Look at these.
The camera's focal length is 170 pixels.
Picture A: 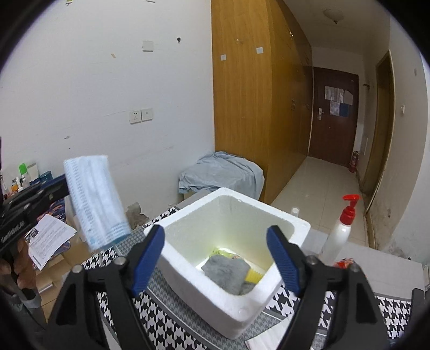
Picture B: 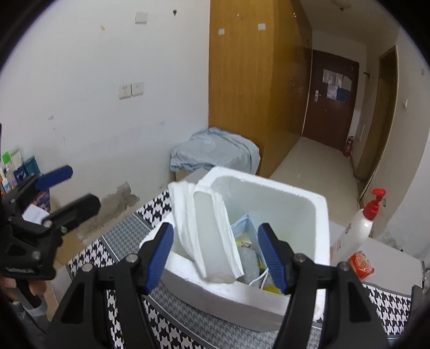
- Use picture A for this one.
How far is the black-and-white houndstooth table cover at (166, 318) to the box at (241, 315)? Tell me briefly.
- Straight line: 20.2 cm.
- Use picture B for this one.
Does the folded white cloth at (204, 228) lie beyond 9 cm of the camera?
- yes
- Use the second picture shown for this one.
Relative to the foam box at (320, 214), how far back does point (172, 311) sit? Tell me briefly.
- by 3.0 cm
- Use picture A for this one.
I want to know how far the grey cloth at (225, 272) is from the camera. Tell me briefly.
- Estimated at 24.4 cm.
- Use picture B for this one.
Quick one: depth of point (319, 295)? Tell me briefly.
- Estimated at 9.3 cm.
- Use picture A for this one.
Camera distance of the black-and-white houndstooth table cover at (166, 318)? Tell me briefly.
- Close to 21.5 cm.
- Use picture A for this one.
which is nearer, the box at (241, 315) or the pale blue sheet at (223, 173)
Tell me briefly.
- That's the box.
